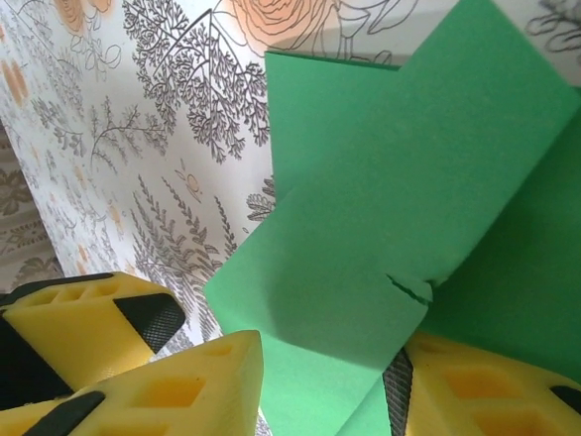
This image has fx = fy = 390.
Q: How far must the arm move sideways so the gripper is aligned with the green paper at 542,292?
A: Around 39 mm right.
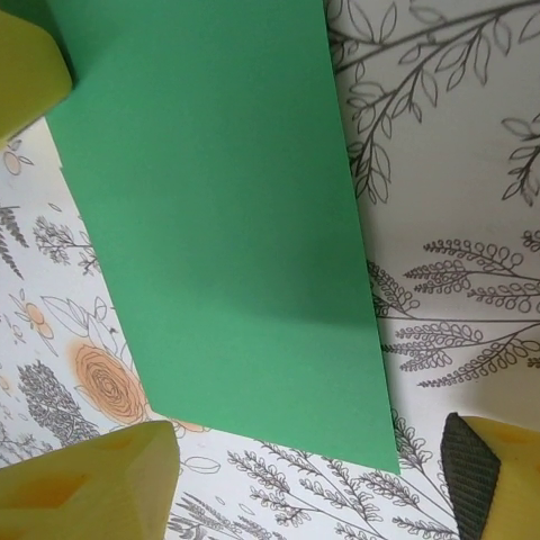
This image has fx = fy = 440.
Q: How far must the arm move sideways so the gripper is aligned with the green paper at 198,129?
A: Around 27 mm left.
